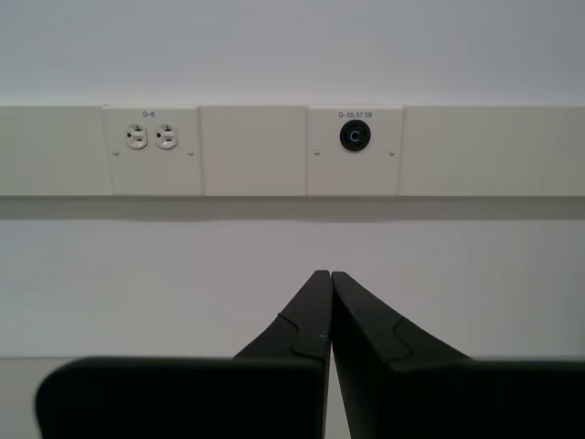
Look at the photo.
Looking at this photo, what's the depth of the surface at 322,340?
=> 0.064 m.
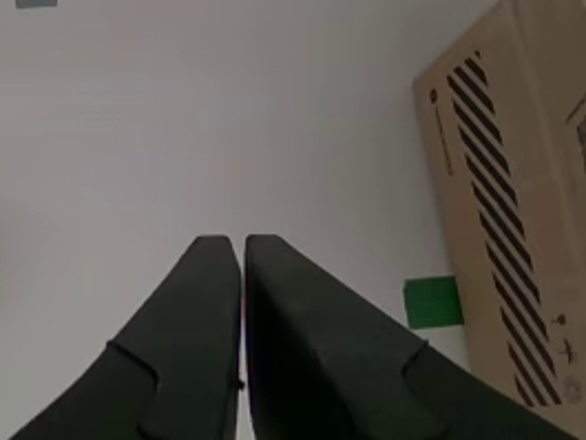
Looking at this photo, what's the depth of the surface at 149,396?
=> 0.066 m.
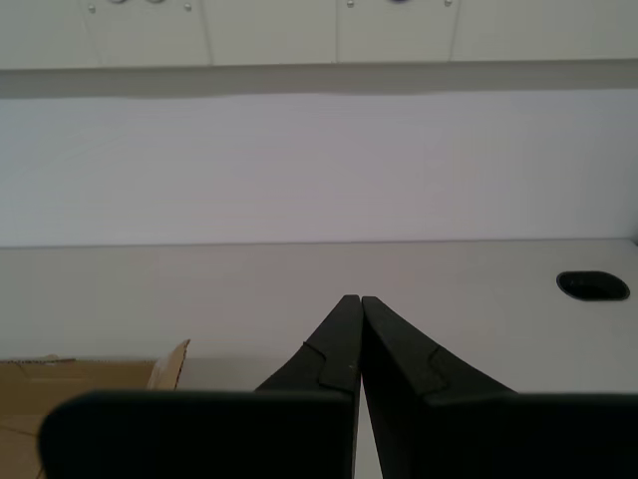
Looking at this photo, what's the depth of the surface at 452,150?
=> 0.550 m.
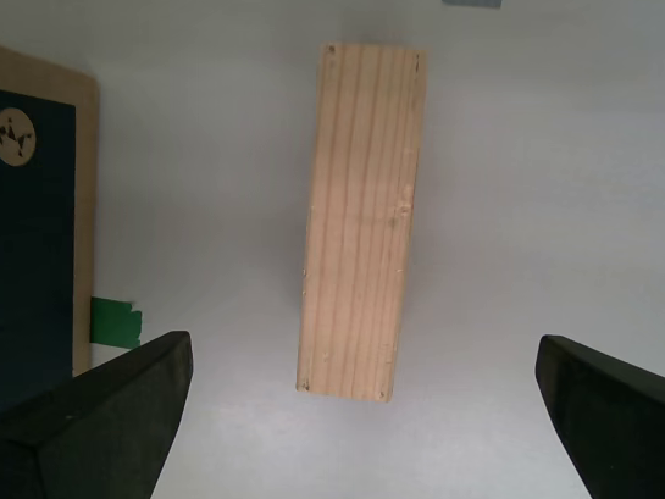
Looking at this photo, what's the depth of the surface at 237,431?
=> 0.251 m.
